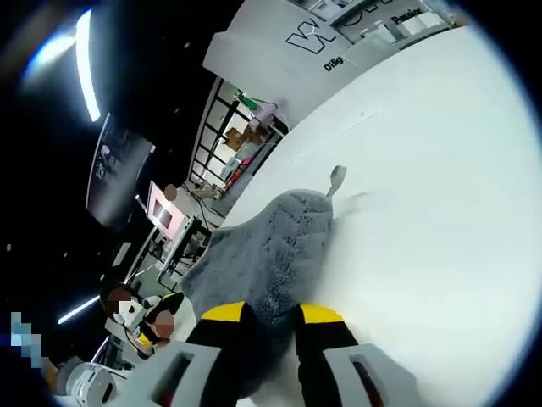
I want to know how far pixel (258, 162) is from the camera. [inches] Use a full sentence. Along the camera's viewing axis, pixel (258, 162) is 92.8 inches out.
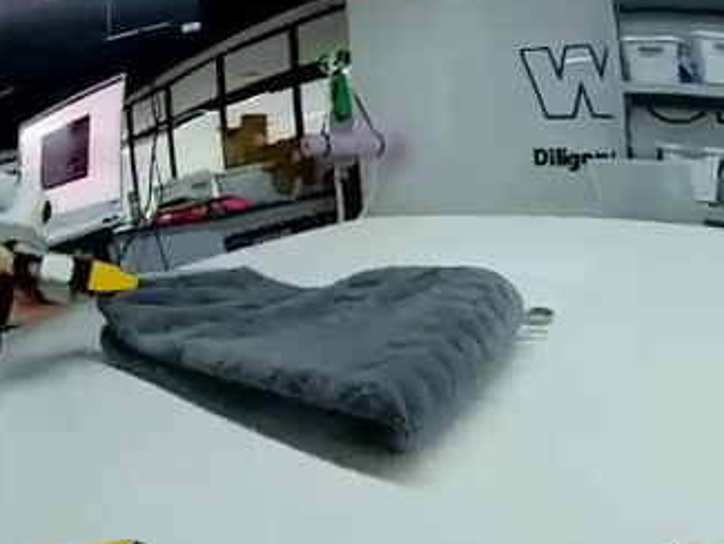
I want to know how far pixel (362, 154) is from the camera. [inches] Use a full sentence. Along the camera's viewing axis, pixel (362, 154) is 104.6 inches out.
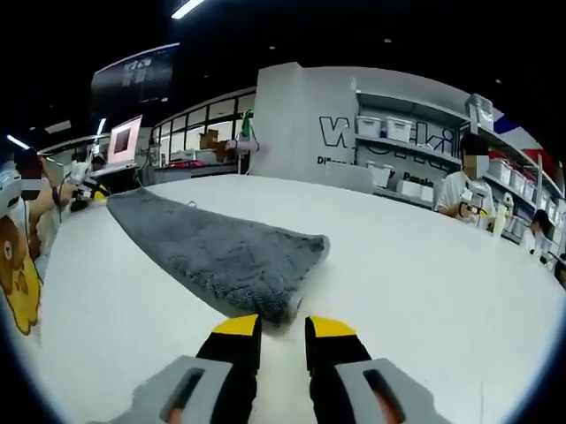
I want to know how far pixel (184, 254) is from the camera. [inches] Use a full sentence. Along the camera's viewing axis, pixel (184, 254) is 7.9 inches out.
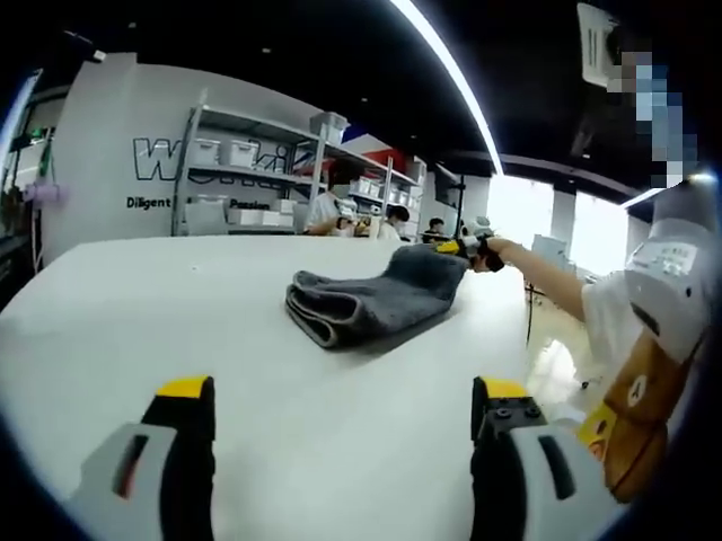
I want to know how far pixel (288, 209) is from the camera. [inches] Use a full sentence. Along the camera's viewing axis, pixel (288, 209) is 99.7 inches out.
